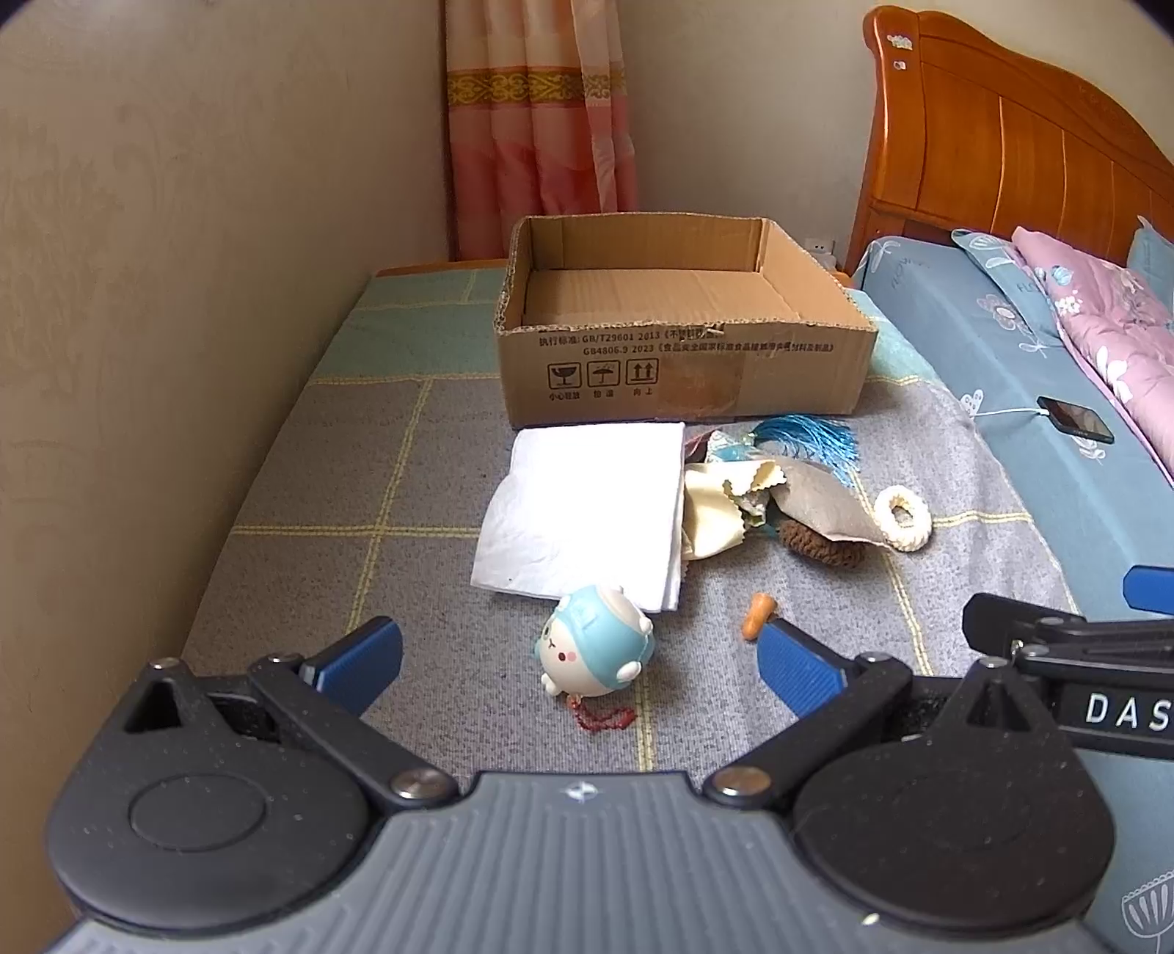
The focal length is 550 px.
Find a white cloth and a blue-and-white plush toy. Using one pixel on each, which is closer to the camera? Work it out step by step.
White cloth: pixel (585, 508), depth: about 28.2 cm
Blue-and-white plush toy: pixel (596, 643), depth: about 21.4 cm
Depths: 21.4 < 28.2
Closer to the camera: blue-and-white plush toy
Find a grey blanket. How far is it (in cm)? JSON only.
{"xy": [360, 514], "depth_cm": 31.9}
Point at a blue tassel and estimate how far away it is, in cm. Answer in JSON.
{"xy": [825, 442], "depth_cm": 35.4}
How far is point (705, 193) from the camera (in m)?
1.200
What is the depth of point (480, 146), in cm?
78.5
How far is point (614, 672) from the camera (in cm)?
21.5
